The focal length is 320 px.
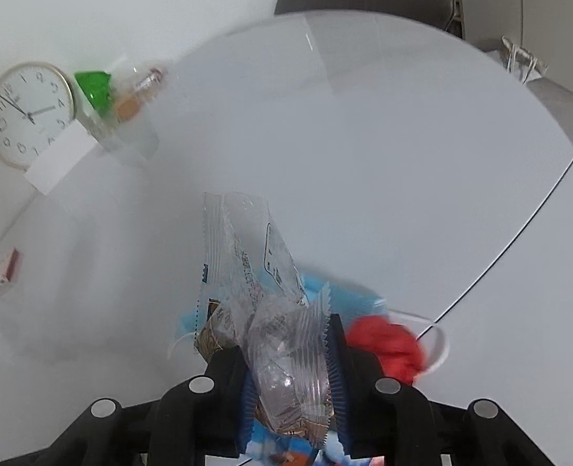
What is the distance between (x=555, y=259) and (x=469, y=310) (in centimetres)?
9.5

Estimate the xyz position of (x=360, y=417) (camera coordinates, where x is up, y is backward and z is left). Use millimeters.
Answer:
(-43, -66, -17)

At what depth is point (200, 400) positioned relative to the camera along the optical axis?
69 mm

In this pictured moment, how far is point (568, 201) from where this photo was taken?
0.717 feet

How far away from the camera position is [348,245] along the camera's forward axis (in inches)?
11.20

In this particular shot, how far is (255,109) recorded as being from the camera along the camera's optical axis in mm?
461

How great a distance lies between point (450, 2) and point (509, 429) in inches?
29.60

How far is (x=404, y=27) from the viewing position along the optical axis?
1.543ft

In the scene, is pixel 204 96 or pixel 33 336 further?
pixel 204 96

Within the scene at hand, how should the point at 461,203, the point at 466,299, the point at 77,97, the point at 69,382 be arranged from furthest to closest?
the point at 77,97
the point at 69,382
the point at 461,203
the point at 466,299

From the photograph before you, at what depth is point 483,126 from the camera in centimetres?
29.9

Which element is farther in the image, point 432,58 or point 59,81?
point 59,81

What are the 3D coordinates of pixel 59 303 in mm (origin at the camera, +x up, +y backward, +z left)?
(-105, -400, 350)

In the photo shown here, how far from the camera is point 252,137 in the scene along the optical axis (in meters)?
0.42

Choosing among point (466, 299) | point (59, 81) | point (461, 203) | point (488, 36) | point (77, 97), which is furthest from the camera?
point (488, 36)

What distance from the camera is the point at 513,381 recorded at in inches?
6.81

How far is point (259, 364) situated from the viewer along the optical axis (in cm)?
9.4

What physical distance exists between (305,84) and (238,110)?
4.33 inches

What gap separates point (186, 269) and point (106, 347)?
141 mm

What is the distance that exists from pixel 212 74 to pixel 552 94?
1670 millimetres

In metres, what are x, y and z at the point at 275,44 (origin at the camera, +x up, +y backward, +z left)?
(0.384, -0.582, 0.023)

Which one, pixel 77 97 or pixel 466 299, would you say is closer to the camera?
pixel 466 299

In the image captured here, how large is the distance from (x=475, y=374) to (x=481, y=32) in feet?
6.49
